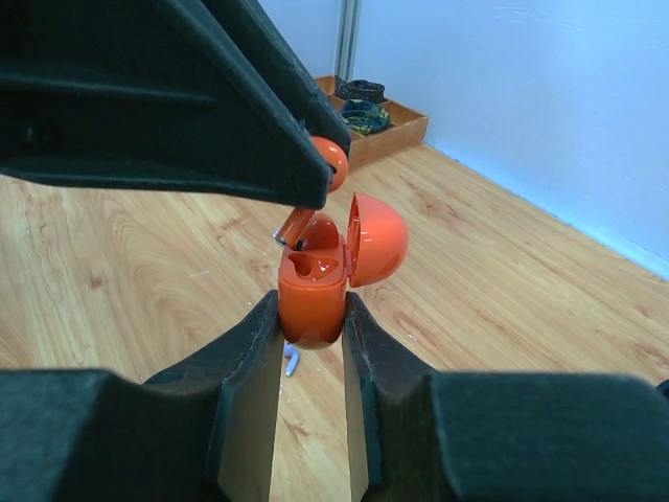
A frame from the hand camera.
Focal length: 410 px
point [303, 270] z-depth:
0.122 m.
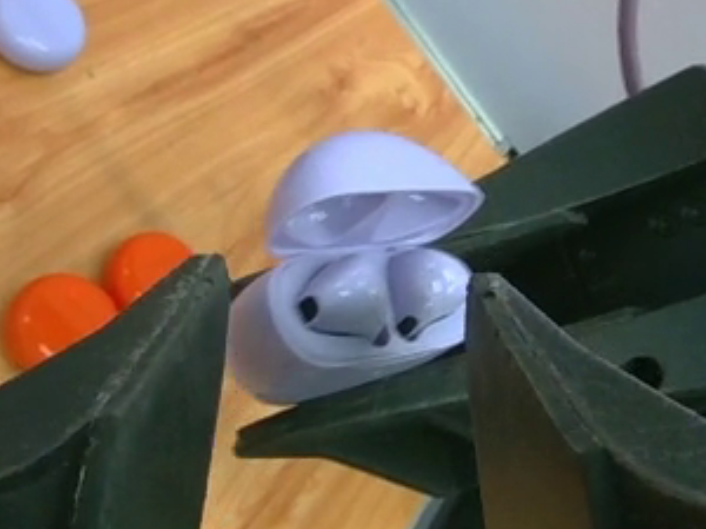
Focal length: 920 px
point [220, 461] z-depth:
0.423 m.
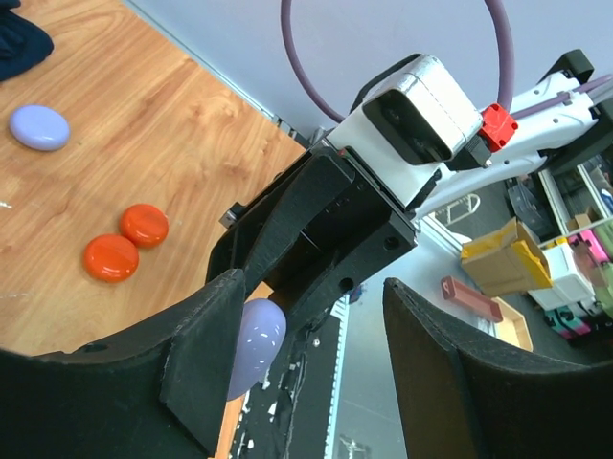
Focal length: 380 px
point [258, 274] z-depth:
0.183 m.
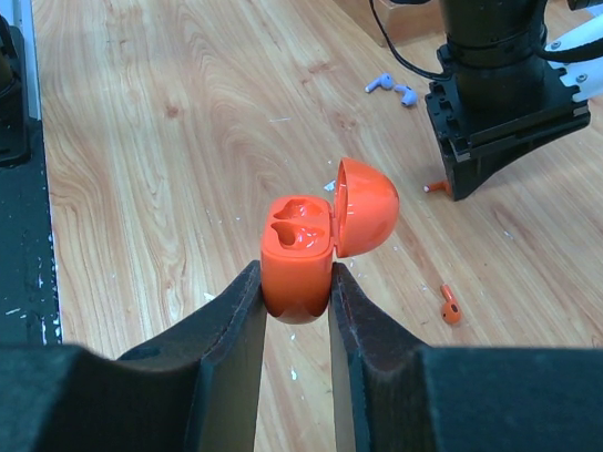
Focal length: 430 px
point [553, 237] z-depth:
0.366 m.
